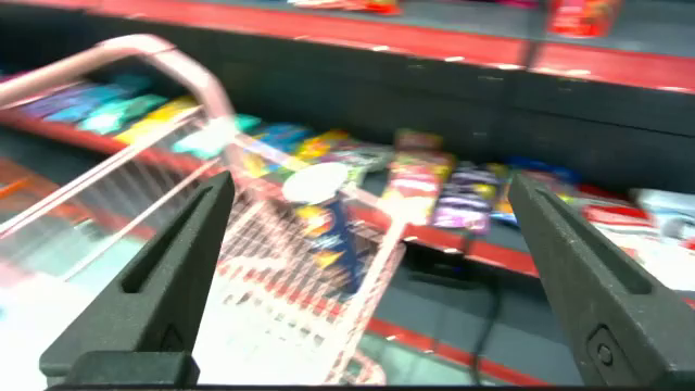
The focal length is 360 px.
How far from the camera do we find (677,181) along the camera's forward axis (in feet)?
2.679

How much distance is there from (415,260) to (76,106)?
1.217 metres

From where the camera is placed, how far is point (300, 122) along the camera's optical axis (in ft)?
3.659

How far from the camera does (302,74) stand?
998 millimetres

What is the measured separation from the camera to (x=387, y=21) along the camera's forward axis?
1.787ft

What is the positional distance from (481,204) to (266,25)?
22.92 inches

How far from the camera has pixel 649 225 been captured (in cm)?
71.6

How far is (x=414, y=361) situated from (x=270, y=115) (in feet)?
2.928

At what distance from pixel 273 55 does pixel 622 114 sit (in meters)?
0.874

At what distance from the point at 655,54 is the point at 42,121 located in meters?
1.547

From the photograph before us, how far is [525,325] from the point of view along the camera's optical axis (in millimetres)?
1034

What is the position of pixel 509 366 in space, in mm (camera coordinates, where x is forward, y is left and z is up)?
(959, -434, -442)

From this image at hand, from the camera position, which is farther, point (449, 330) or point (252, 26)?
point (449, 330)

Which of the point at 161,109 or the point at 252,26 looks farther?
the point at 161,109

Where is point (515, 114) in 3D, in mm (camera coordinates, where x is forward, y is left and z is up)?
(850, -398, 217)

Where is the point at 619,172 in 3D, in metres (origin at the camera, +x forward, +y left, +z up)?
(0.845, -0.647, 0.078)

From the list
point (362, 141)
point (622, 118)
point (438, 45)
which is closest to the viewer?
point (438, 45)

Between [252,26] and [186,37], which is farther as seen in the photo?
[186,37]

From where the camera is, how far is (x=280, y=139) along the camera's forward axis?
3.300 feet

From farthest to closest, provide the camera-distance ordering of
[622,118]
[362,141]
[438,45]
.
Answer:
[362,141]
[622,118]
[438,45]

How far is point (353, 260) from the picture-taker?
0.512 metres

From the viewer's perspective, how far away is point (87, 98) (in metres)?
1.168

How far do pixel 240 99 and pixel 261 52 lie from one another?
0.201 meters
